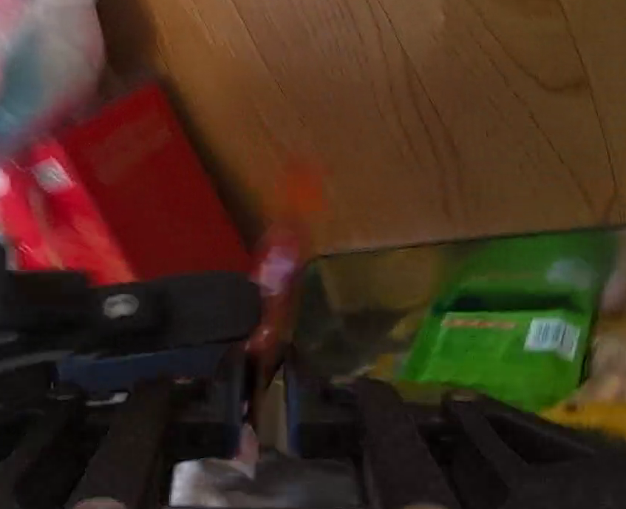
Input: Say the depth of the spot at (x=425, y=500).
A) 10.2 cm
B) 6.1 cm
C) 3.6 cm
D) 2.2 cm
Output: B
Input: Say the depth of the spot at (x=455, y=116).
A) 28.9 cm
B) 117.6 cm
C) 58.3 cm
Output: A
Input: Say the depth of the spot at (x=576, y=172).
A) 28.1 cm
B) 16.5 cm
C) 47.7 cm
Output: A
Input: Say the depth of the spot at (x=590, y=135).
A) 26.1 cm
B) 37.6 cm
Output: A
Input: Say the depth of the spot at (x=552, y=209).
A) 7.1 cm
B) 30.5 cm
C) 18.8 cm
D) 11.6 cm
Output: B
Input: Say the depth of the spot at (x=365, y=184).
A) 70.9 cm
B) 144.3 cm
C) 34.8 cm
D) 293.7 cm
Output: C
